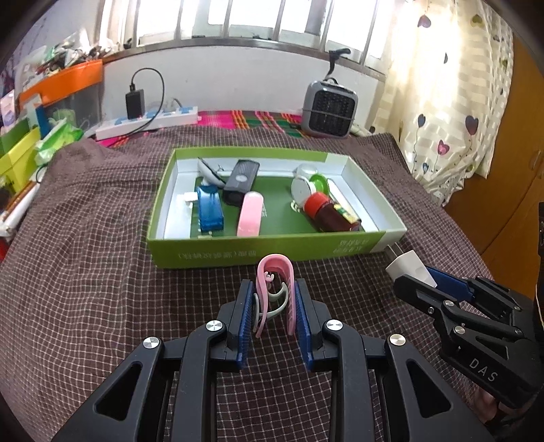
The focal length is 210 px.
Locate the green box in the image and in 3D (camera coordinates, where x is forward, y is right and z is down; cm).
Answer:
(258, 252), at (15.6, -0.9, 1.6)

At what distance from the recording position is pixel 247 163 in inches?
9.30

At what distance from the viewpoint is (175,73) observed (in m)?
0.418

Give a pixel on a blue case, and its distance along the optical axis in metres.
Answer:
[210, 213], 0.181 metres

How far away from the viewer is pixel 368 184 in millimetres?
245

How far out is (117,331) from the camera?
4.41 inches

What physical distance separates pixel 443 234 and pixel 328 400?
31.4 cm

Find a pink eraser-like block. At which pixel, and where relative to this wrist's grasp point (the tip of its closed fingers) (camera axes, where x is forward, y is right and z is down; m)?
(251, 218), offset (0.044, -0.017, -0.046)

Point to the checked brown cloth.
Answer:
(85, 289)

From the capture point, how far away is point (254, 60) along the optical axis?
0.434 metres

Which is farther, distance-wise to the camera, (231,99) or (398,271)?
(231,99)

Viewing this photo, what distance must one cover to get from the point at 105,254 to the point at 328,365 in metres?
0.203

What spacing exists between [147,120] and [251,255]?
1.341 ft

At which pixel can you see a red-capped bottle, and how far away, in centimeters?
[332, 216], 18.8 centimeters

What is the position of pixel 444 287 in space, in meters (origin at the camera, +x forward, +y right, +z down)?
(0.125, 0.144, 0.047)

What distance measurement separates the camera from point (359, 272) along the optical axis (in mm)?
189

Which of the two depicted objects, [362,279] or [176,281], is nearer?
[176,281]

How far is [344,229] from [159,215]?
0.161 m

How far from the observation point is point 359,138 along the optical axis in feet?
1.414

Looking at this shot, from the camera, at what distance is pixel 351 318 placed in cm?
15.5

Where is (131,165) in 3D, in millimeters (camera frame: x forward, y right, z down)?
(230, -191, -90)

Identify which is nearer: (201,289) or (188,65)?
(201,289)

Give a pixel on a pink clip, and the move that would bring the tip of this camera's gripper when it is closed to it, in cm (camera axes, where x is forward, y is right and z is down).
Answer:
(276, 260), offset (-0.7, 0.3, -1.7)
